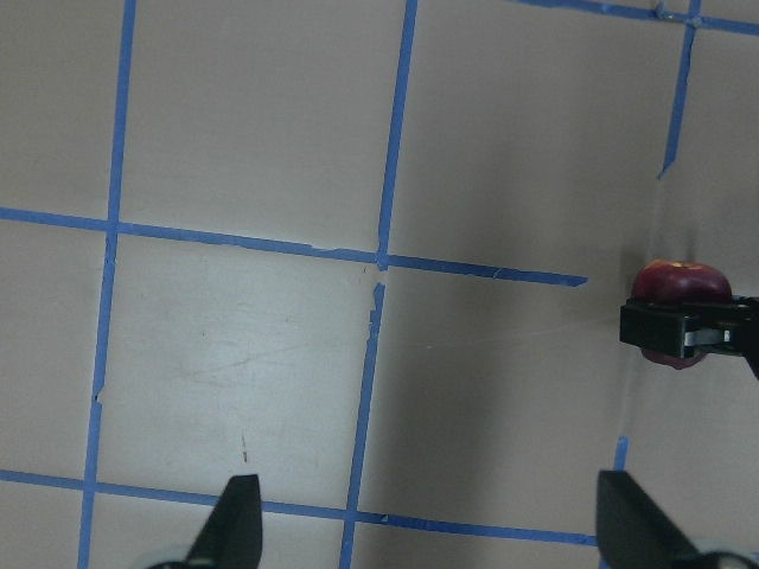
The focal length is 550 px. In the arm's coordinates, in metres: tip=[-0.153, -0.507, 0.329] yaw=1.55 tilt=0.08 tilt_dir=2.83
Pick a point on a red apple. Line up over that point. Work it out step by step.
Red apple: pixel (678, 282)
Where the gripper would land: (391, 338)
Error right in the image ≈ 0.221 m
Error up in the image ≈ 0.047 m
Image right, in the arm's axes = (cos(yaw), sin(yaw)) = (cos(1.55), sin(1.55)) = (0.021, 1.000)
Image up, in the arm's axes = (-sin(yaw), cos(yaw)) = (-1.000, 0.021)
Move = error right × image right + error up × image up = 0.221 × (0.021, 1.000) + 0.047 × (-1.000, 0.021) = (-0.042, 0.222) m
Target = tip + move = (-0.153, -0.507) + (-0.042, 0.222) = (-0.195, -0.285) m
Distance to move = √((-0.042)² + 0.222²) = 0.226 m
Lined up before the move (within 0.02 m)? 0.226 ≥ 0.02, so no
